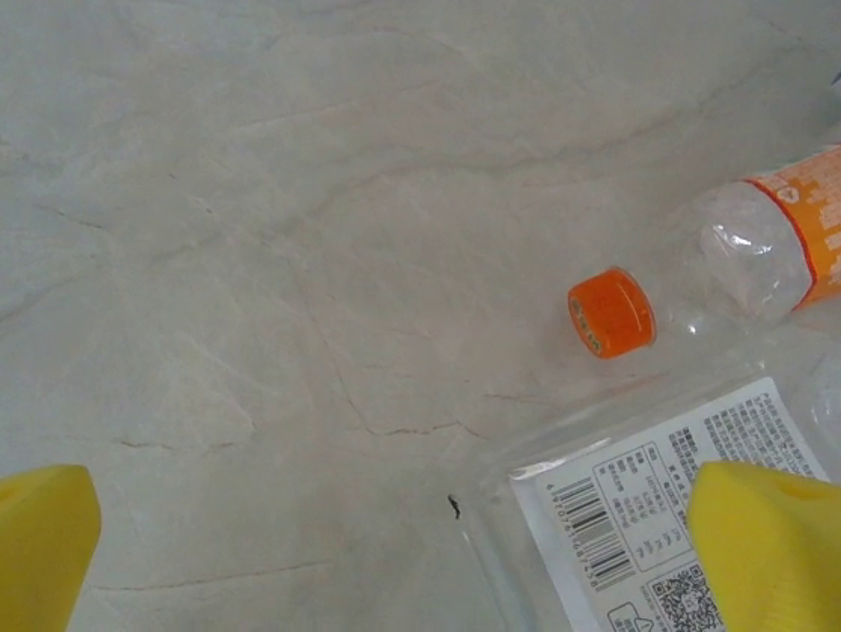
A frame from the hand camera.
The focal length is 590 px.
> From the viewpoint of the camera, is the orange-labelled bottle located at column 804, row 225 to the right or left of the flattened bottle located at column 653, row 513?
Right
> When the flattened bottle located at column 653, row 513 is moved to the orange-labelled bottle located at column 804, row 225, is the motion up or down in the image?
Up
